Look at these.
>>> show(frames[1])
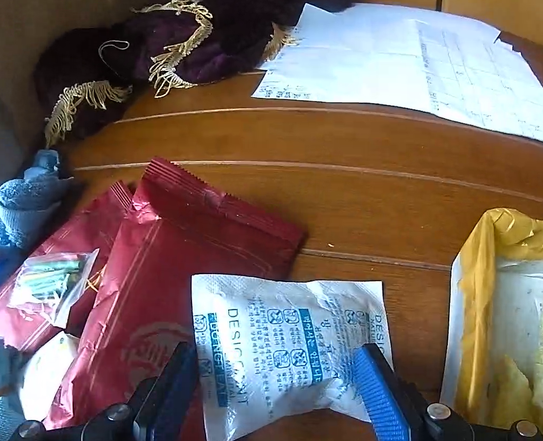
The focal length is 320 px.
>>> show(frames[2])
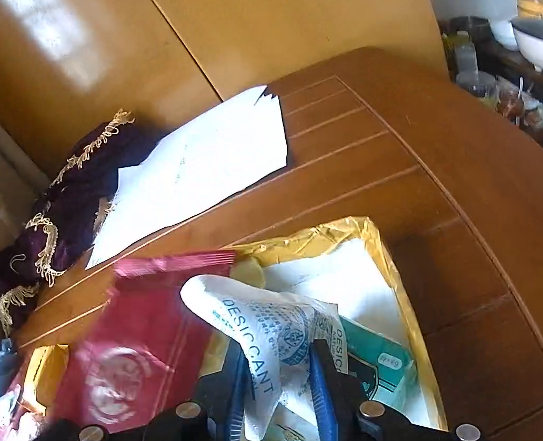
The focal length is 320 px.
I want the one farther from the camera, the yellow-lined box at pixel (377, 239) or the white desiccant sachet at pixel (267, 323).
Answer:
The yellow-lined box
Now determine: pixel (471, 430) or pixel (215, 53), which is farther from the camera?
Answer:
Pixel (215, 53)
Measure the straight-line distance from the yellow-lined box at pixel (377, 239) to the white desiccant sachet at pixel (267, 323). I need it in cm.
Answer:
7.9 centimeters
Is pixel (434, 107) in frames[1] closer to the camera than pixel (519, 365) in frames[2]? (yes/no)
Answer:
No
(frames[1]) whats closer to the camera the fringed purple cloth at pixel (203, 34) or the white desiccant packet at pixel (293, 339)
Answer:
The white desiccant packet
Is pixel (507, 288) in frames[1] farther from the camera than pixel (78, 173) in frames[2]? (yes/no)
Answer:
No
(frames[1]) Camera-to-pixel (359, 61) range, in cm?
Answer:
28.3 centimeters
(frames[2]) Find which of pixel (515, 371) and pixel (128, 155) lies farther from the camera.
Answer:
Pixel (128, 155)
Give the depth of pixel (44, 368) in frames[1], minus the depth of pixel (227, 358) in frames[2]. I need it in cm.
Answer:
3.2 centimeters
